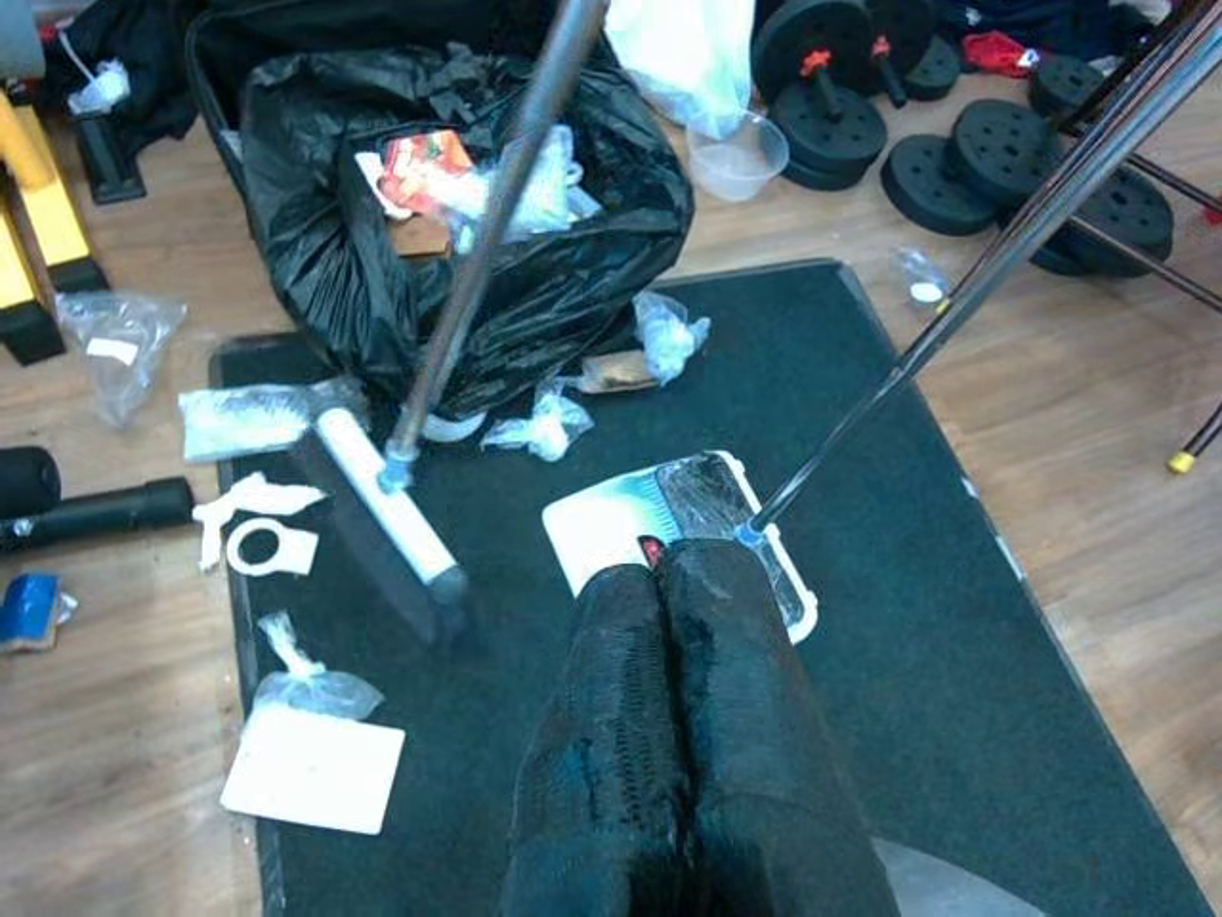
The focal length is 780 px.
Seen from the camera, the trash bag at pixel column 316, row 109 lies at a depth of 86 centimeters.
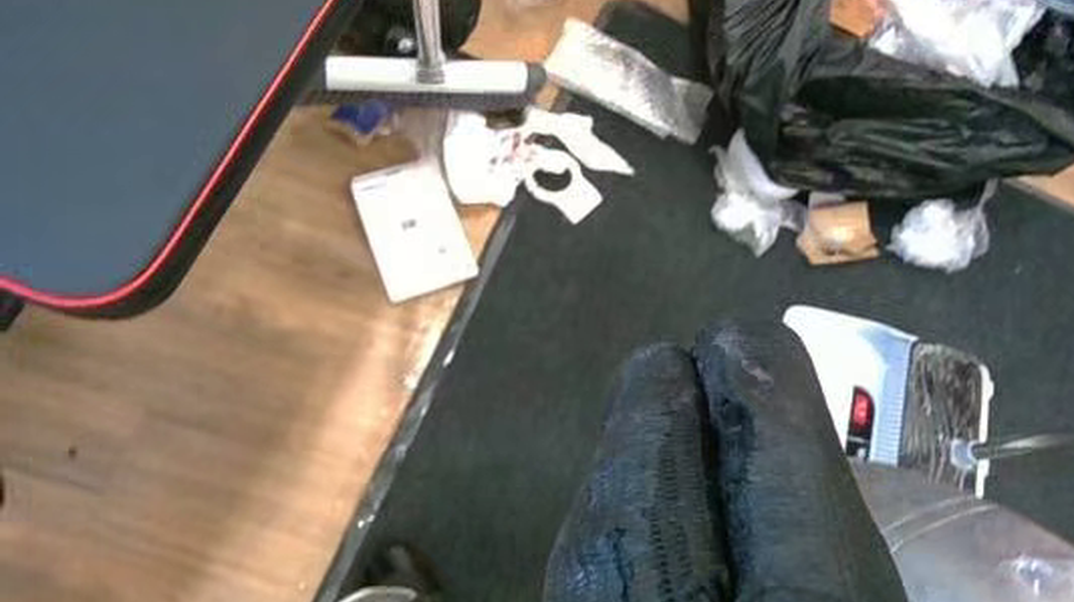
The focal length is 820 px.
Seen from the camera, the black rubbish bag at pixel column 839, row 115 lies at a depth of 90 centimeters.
